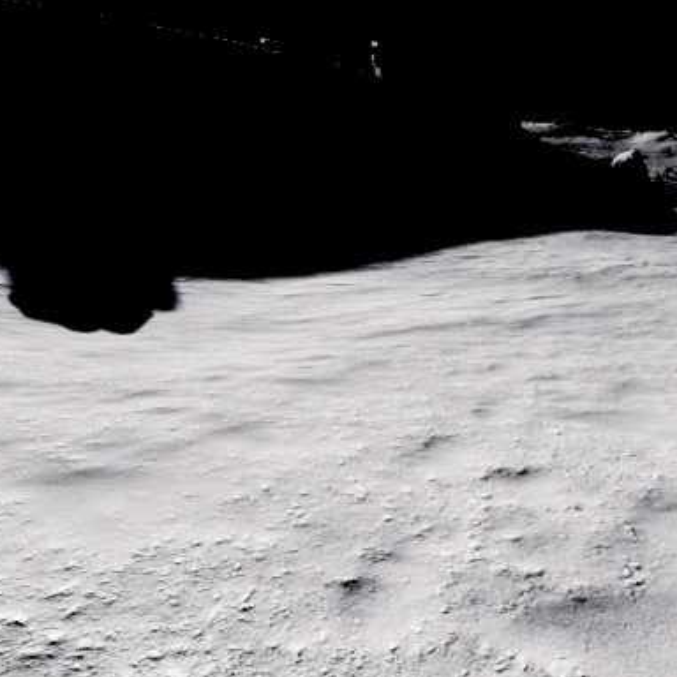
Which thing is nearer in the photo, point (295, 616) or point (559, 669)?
point (559, 669)

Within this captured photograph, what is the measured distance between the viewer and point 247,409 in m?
7.05

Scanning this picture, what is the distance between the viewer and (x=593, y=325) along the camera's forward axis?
13283mm

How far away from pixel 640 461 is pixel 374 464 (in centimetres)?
264

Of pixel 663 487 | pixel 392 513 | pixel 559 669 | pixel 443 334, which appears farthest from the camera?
pixel 443 334

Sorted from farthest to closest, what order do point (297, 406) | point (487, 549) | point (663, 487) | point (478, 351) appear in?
point (478, 351)
point (297, 406)
point (663, 487)
point (487, 549)

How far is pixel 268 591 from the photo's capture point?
11.4ft

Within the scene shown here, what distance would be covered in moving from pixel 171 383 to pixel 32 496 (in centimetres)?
395

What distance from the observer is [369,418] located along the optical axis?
22.4 feet

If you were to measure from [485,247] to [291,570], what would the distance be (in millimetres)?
27632

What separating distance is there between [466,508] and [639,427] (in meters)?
3.17

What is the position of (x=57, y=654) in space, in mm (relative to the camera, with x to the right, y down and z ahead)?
(-1417, 1604, 2903)

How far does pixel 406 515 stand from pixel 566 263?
22.7 m

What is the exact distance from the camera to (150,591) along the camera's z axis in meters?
3.46

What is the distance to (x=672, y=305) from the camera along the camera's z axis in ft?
49.5

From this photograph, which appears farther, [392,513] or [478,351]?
[478,351]

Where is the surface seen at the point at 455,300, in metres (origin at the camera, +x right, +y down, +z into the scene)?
(3.75, -1.19, 17.80)

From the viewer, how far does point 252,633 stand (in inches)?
123

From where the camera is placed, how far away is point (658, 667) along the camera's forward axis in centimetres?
285

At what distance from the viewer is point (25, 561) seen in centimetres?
374

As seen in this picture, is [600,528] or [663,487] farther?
[663,487]

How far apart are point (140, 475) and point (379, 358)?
6.14 metres

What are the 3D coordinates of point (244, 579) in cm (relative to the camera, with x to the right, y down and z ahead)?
(-59, 153, 360)
